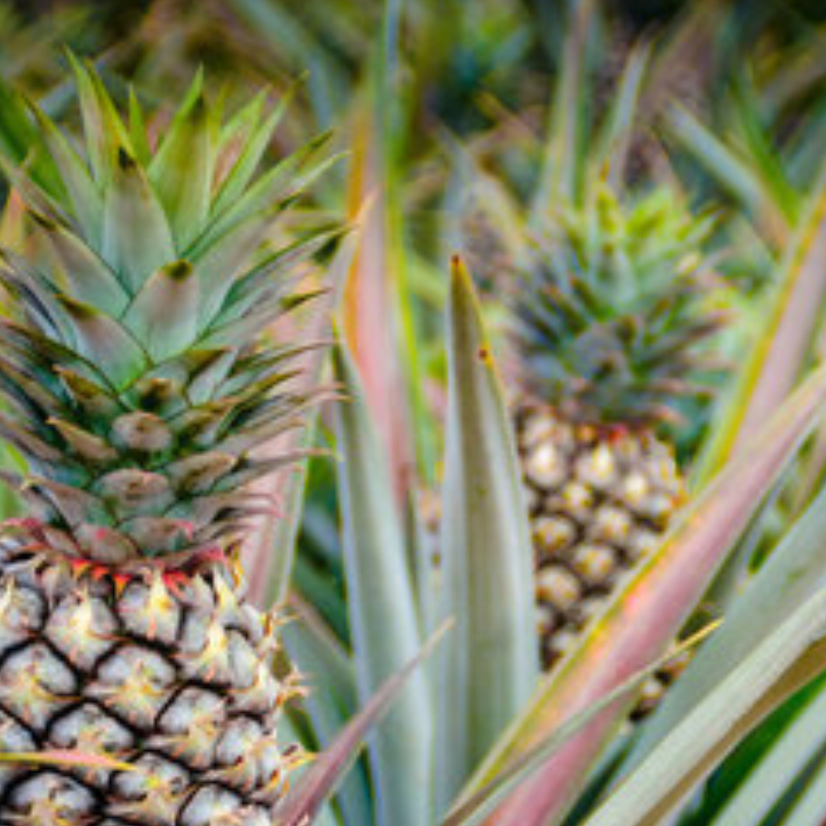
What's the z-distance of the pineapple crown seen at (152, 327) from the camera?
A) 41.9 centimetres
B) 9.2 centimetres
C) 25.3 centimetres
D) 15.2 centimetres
A
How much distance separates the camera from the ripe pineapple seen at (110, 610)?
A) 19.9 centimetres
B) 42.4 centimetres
B
